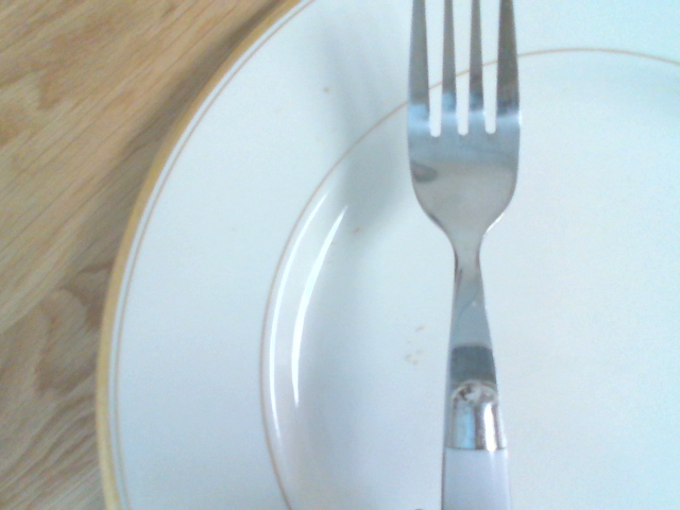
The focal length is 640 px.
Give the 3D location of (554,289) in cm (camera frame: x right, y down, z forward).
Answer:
(6.2, 1.2, 18.9)

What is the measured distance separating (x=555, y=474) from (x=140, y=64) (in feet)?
0.591

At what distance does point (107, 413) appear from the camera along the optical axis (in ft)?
0.579

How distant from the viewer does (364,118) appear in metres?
0.187

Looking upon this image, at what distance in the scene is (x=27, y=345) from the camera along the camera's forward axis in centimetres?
20.7

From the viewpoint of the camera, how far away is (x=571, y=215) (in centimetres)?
19.0

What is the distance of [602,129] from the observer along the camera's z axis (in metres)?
0.194

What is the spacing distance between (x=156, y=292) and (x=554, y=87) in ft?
0.425

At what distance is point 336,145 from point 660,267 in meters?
0.099

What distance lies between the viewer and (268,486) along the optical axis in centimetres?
17.8

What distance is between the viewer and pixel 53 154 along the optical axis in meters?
0.215

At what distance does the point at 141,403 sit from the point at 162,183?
2.39 inches

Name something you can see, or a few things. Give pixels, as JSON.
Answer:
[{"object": "fork", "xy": [464, 202]}]

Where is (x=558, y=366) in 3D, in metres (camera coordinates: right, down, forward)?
(0.062, 0.034, 0.187)

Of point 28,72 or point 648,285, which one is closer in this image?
point 648,285

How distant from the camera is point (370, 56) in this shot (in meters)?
0.185

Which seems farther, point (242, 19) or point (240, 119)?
point (242, 19)

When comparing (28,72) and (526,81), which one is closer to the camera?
(526,81)
